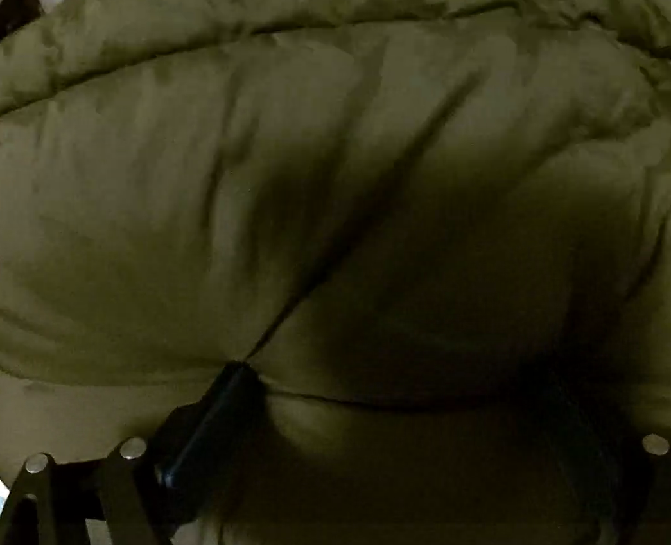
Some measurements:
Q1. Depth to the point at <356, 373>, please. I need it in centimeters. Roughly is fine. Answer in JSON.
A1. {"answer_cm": 10}

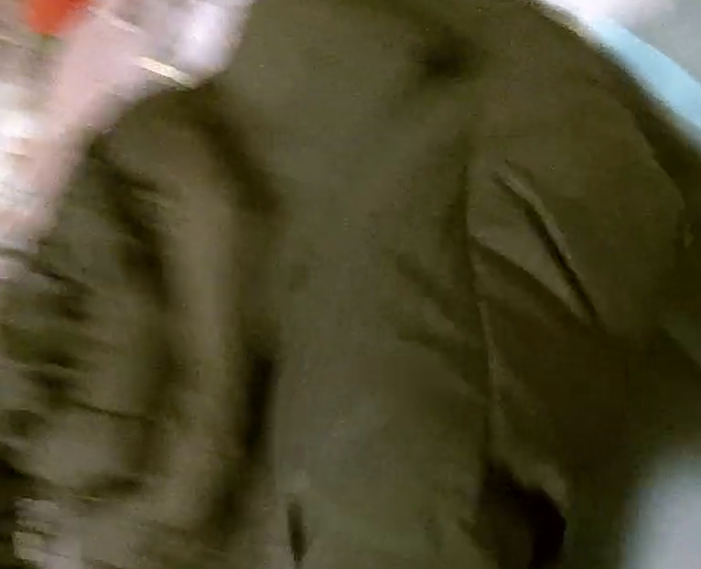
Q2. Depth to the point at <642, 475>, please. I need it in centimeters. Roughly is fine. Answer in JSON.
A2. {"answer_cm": 15}

